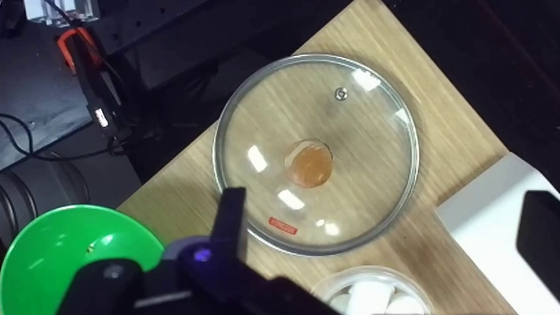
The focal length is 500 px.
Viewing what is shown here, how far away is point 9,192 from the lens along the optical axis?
78.5 centimetres

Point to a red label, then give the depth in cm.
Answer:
(283, 227), 42.0 cm

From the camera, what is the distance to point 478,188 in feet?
1.227

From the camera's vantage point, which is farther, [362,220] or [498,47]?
[498,47]

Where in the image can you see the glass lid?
[313, 108]

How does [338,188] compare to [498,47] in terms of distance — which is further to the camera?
[498,47]

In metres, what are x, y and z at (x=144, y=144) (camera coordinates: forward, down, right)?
(0.518, -0.014, -0.138)

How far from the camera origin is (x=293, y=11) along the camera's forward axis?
442mm

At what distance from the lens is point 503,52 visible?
46.11 inches

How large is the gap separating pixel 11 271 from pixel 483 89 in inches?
42.34

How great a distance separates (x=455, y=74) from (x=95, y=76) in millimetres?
955

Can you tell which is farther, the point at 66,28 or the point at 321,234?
the point at 66,28

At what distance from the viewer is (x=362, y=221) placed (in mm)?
426

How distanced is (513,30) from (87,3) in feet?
3.388

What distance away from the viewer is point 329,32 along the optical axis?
41.2 cm

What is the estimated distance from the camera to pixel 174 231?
1.494ft

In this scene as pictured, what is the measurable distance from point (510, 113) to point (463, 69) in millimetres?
154

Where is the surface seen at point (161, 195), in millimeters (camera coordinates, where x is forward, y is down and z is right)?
(453, 34, -106)

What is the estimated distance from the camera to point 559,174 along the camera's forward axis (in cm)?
118.5
